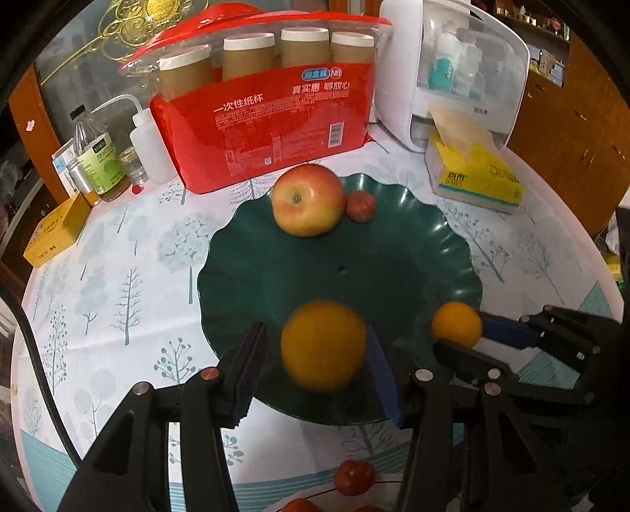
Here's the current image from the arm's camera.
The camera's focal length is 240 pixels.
**Question:** How much distance lies between the scalloped dark-green plate at (394, 244) and the point at (170, 107), point to point?
**Answer:** 0.268 metres.

**Question:** Quick check: how far is the point at (116, 208) from the point at (349, 420)?
**Answer:** 0.447 metres.

**Question:** Which is nearest the camera out of the point at (116, 208) and the scalloped dark-green plate at (394, 244)?
**Answer:** The scalloped dark-green plate at (394, 244).

**Question:** Estimate depth: the point at (170, 107).
**Answer:** 0.171 metres.

**Question:** How far away does the point at (316, 255) sit from the point where this was shot?
**Answer:** 0.221 metres.

**Question:** how much further back is the point at (314, 117) compared to the point at (349, 420)
**Answer:** 0.134 metres.

